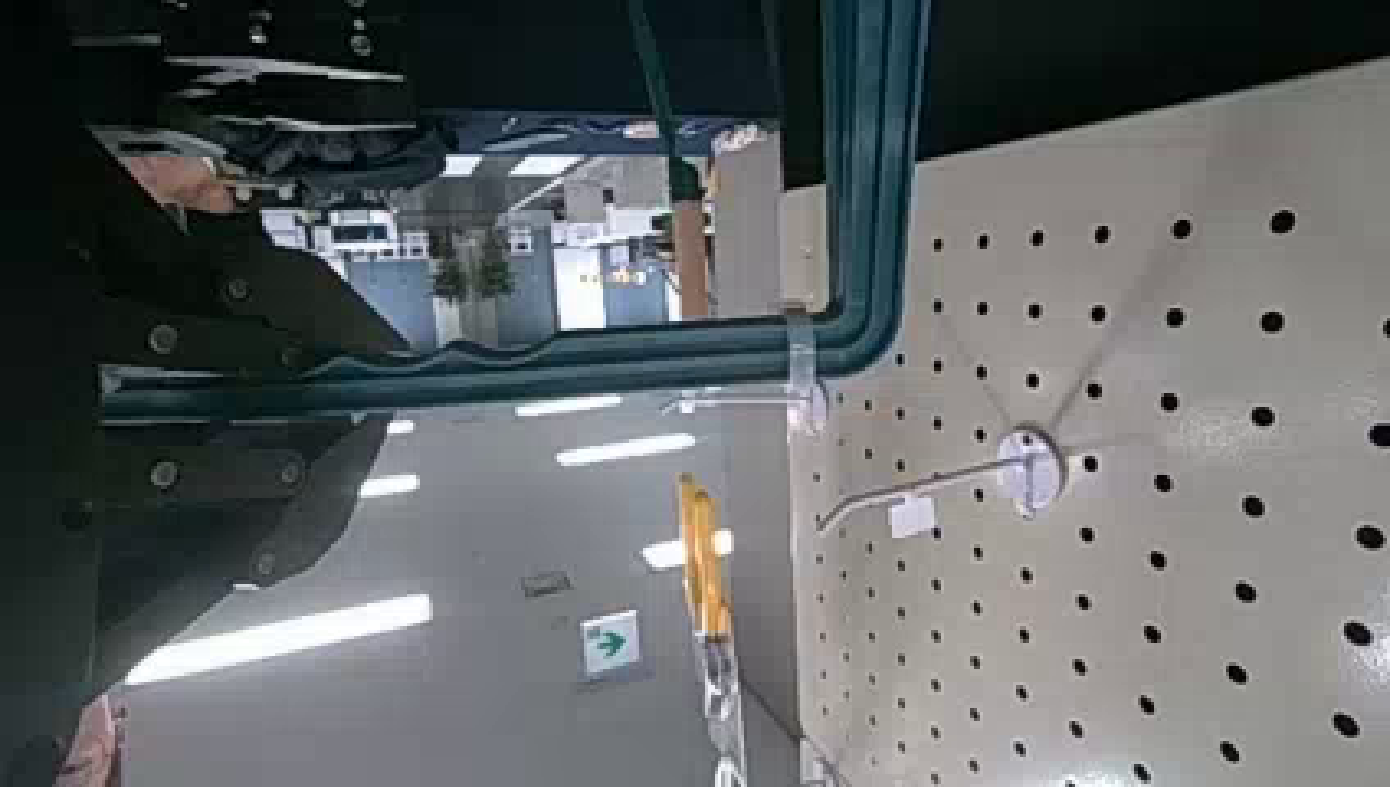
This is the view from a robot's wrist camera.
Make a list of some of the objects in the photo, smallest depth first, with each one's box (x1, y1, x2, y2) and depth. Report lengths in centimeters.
1. white pegboard: [793, 62, 1390, 787]; 22.8 cm
2. metal pegboard hook: [816, 426, 1065, 535]; 29.6 cm

